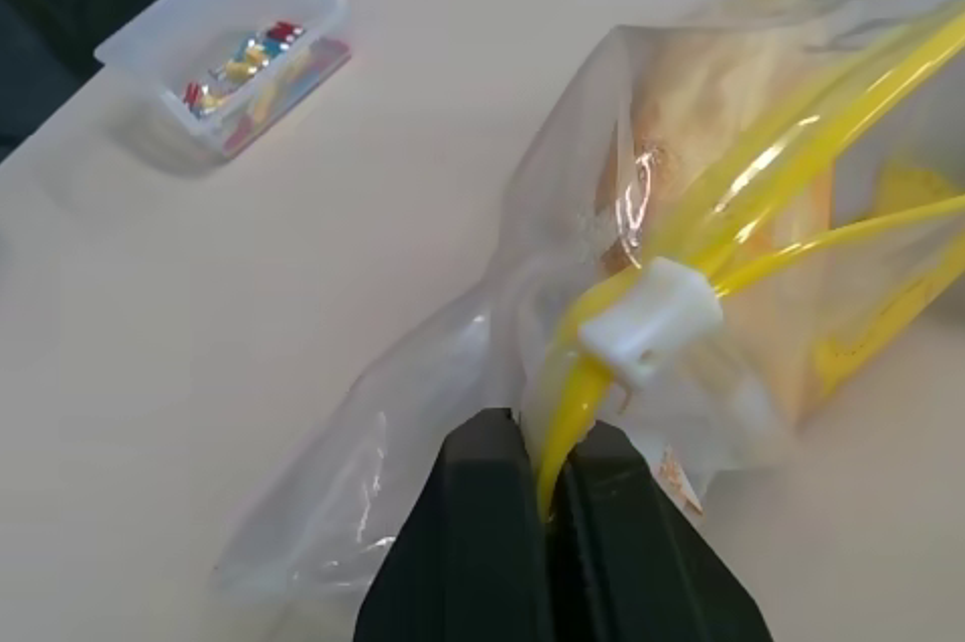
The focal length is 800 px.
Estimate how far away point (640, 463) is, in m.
0.074
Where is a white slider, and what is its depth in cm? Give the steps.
Location: (671, 309)
Opposite edges: (609, 366), (703, 277)
Size in pixels = √((703 - 609)² + (366 - 277)²) = 129 px
True size ≈ 1.2 cm
Distance from the camera = focal length · true size / size in pixels = 800 · 1.2 / 129 = 7.4 cm
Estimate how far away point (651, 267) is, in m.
0.078
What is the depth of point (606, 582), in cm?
6.4
